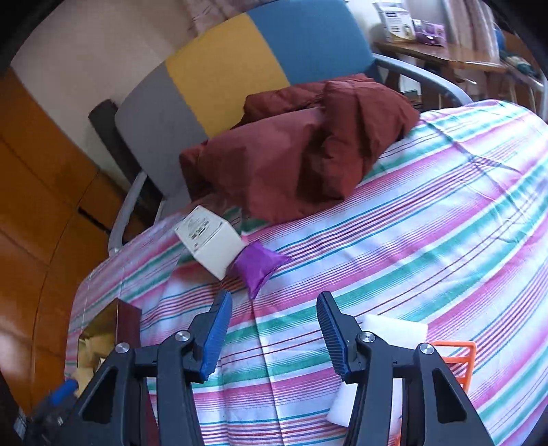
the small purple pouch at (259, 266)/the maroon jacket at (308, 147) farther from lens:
The maroon jacket.
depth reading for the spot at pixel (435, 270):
6.3 inches.
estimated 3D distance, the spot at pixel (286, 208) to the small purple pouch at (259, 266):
3.4 inches.
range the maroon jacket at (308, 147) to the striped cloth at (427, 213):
6.6 inches.
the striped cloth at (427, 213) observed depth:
7.5 inches.
